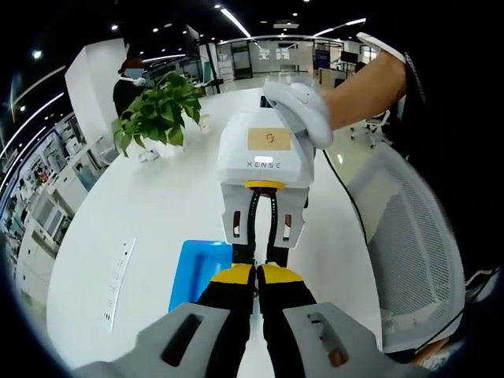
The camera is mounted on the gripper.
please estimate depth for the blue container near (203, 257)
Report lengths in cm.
31.5cm
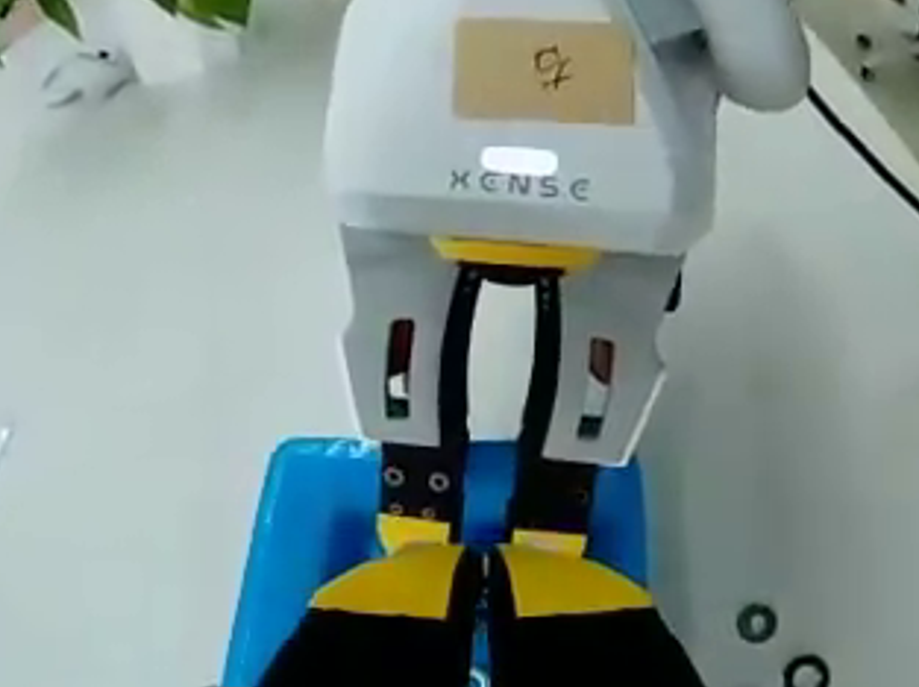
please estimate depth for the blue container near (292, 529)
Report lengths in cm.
19.2cm
